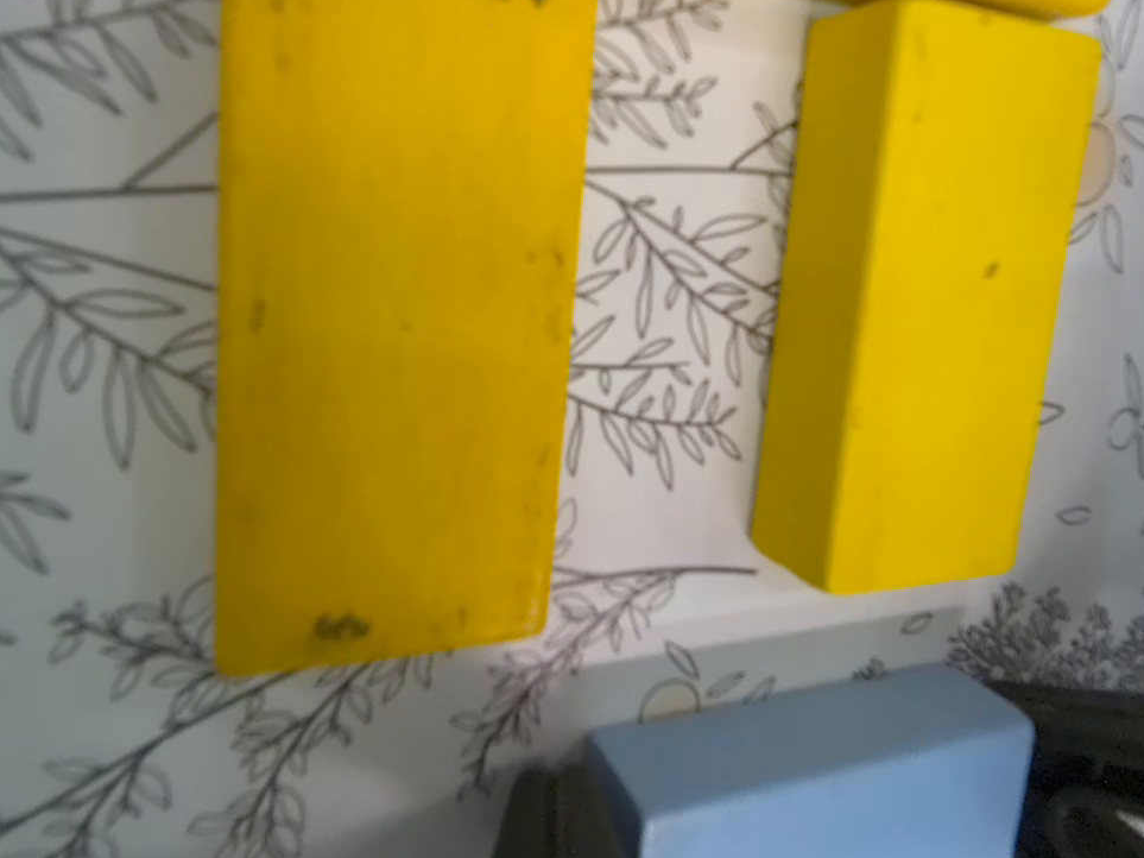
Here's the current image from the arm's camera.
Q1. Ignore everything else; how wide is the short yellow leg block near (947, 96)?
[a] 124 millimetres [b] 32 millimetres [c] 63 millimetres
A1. b

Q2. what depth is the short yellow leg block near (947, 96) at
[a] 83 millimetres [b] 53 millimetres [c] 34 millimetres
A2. a

